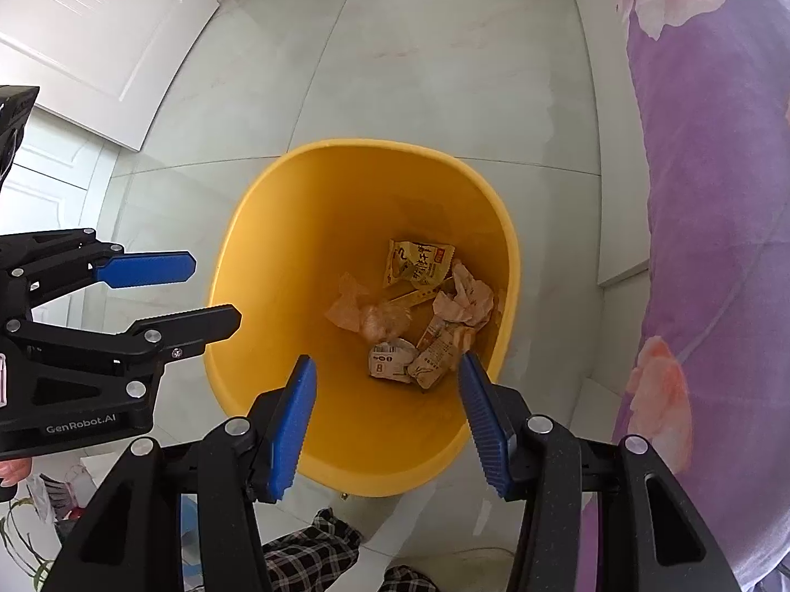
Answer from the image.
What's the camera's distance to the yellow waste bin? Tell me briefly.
Roughly 12.0 inches from the viewpoint.
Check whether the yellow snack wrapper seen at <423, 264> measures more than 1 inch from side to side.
yes
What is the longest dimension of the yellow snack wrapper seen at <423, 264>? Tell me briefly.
around 2.9 inches
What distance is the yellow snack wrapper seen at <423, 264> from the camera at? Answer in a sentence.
It's roughly 14.9 inches from the lens.
